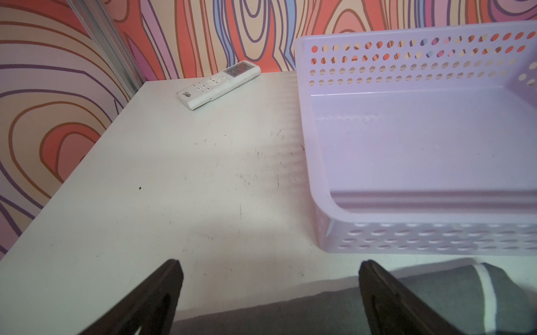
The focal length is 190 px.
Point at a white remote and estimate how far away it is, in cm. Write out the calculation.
Location: (218, 84)
Edges: (182, 102), (257, 65)
Apparent span = sqrt((257 - 182)**2 + (102 - 65)**2) = 84 px
True span ~ 15.4 cm
Distance from the camera = focal length * true span / apparent span = 190 * 15.4 / 84 = 34.8 cm
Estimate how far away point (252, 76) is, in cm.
36.2
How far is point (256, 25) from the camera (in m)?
0.36
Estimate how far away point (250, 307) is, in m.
0.14
